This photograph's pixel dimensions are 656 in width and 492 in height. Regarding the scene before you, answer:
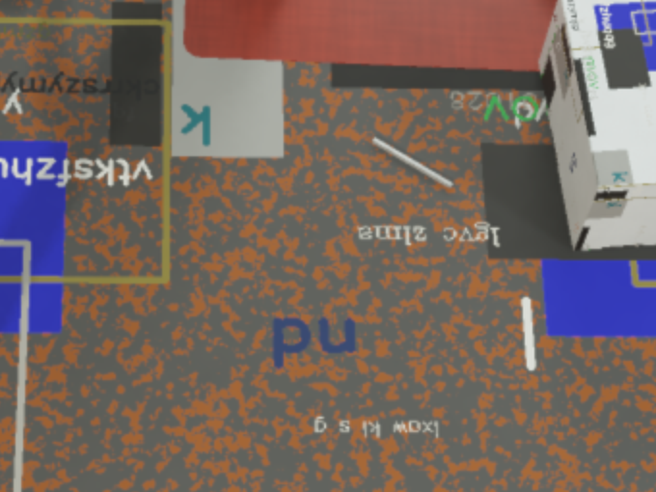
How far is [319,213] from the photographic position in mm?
1238

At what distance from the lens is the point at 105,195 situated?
1.233 meters

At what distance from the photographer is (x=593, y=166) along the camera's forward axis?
1178 mm

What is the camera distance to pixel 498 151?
126.4cm

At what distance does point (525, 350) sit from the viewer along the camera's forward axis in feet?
3.973

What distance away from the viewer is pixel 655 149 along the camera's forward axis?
1.183m

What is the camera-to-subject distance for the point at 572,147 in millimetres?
1223

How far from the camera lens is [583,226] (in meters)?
1.212
